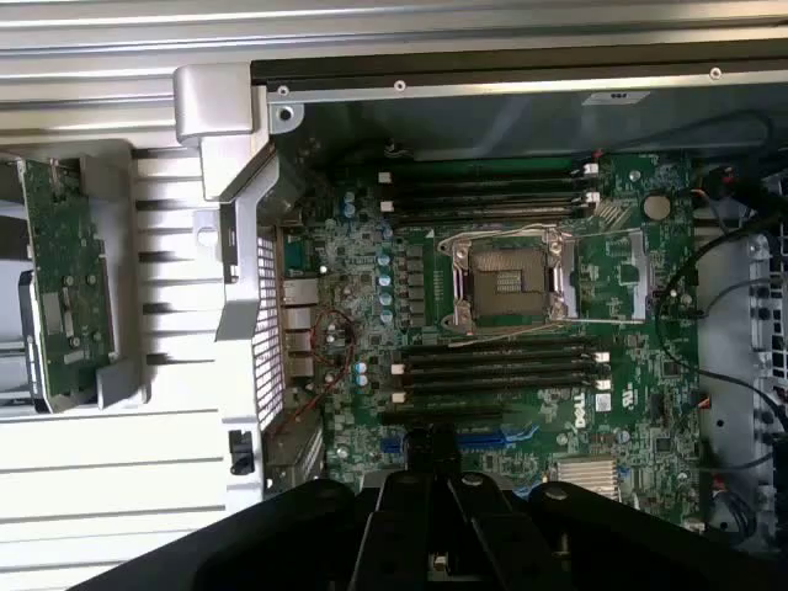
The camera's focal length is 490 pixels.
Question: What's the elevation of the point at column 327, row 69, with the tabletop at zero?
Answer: approximately 16.2 centimetres

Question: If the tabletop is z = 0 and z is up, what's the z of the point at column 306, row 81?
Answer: approximately 16.1 centimetres

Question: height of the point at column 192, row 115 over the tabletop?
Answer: approximately 16.1 centimetres

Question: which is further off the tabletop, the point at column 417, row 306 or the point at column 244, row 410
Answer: the point at column 244, row 410

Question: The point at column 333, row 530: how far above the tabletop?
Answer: approximately 27.5 centimetres

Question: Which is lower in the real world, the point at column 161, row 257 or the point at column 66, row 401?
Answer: the point at column 161, row 257

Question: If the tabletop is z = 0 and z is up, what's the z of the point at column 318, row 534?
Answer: approximately 27.8 centimetres

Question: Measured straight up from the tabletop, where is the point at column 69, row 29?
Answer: approximately 0.0 centimetres

